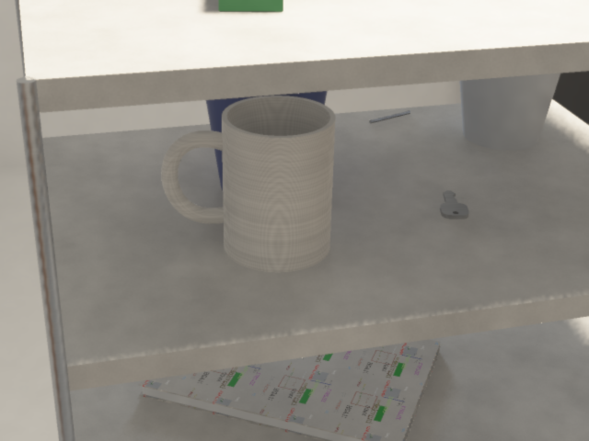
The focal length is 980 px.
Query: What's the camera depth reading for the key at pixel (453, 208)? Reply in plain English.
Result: That's 65.7 centimeters.
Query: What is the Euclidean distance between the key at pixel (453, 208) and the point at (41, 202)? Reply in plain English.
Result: Close to 30.4 centimeters.
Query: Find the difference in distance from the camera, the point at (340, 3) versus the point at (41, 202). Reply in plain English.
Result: About 9.6 centimeters.
